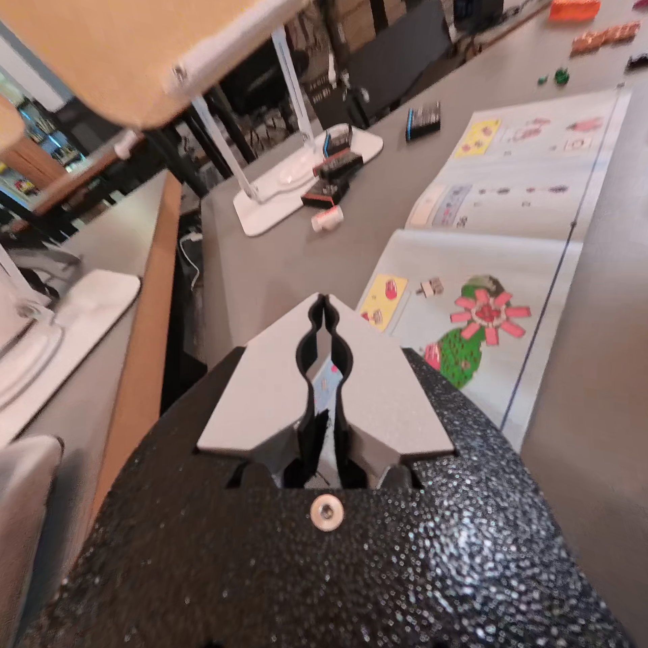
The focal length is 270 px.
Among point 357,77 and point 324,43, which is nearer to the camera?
point 357,77

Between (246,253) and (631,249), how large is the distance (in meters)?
0.35

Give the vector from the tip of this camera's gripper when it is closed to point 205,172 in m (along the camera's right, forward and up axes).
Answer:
(-1.370, 2.996, 1.734)

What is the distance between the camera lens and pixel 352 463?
16.4 centimetres

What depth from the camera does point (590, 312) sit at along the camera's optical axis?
0.16 metres

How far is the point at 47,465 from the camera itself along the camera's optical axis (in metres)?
0.14

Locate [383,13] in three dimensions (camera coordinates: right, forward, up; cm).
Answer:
(32.5, 148.3, 169.2)

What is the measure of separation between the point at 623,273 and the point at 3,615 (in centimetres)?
33.4

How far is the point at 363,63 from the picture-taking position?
45.9 cm

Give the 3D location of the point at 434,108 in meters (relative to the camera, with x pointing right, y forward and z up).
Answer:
(0.138, 0.341, 0.270)

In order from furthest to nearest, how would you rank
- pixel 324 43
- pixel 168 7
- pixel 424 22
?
pixel 324 43 → pixel 424 22 → pixel 168 7

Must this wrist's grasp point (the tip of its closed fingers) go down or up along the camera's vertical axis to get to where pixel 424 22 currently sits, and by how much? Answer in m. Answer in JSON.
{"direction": "up", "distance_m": 0.481}

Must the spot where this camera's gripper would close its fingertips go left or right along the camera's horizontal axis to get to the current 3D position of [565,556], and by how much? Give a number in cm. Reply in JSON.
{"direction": "right", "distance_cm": 4.2}

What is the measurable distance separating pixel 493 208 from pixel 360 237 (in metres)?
0.12

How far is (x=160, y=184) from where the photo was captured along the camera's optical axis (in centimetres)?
44.9

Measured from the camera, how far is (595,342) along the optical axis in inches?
5.84

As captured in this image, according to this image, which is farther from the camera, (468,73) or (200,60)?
(468,73)

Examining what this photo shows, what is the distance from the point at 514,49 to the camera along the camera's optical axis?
1.178 feet

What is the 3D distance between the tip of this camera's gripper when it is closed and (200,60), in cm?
28.0

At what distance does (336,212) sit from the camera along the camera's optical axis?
305 millimetres

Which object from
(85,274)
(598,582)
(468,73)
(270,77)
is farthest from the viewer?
(270,77)

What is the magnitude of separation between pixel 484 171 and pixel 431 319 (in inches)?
6.62

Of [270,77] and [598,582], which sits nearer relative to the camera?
[598,582]

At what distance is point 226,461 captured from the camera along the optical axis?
62 millimetres

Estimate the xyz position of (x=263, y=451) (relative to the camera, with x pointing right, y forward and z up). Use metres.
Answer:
(-0.014, 0.065, -0.030)

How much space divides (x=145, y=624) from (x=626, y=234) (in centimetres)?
27.3

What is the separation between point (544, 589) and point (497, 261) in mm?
187
